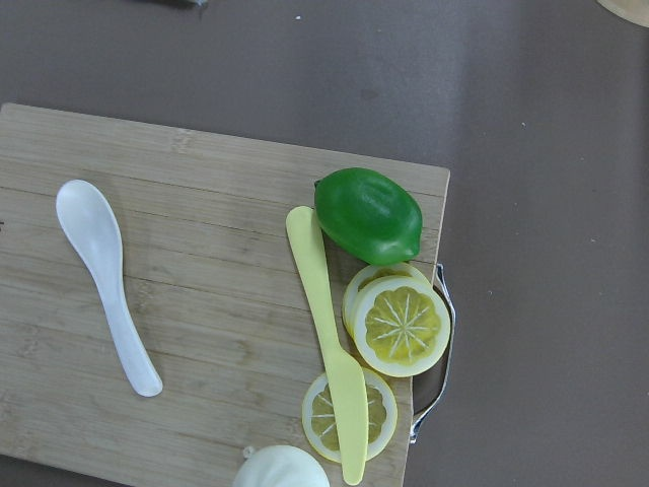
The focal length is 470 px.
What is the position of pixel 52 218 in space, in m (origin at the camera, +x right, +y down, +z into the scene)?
(-0.192, -0.016, 0.329)

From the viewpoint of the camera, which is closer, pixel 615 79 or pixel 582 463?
pixel 582 463

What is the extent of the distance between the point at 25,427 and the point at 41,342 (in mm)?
56

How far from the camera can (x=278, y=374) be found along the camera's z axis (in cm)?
30.0

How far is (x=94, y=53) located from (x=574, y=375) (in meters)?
0.414

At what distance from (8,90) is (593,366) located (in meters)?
0.466

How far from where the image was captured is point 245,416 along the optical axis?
298 mm

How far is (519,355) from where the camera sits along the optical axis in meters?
0.304

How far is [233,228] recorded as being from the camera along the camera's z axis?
1.041ft

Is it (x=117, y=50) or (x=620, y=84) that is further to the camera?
(x=117, y=50)

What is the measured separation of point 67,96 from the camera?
35.7 centimetres

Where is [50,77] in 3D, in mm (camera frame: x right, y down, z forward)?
(-213, -127, 361)

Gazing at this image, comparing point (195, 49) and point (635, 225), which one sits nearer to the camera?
point (635, 225)

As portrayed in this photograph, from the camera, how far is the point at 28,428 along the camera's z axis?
31.0 cm

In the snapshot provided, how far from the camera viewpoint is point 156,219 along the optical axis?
1.059 feet

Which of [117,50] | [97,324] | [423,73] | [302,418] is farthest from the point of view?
[117,50]

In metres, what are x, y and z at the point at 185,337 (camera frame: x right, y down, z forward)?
(-0.093, 0.063, 0.309)

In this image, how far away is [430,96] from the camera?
0.335 meters

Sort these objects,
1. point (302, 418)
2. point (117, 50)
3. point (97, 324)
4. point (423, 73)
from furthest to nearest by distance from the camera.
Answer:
point (117, 50)
point (423, 73)
point (97, 324)
point (302, 418)

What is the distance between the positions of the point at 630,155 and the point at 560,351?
141mm

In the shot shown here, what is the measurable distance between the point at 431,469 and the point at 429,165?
0.196 meters

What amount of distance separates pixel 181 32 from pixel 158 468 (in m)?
0.310

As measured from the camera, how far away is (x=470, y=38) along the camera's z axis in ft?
1.113
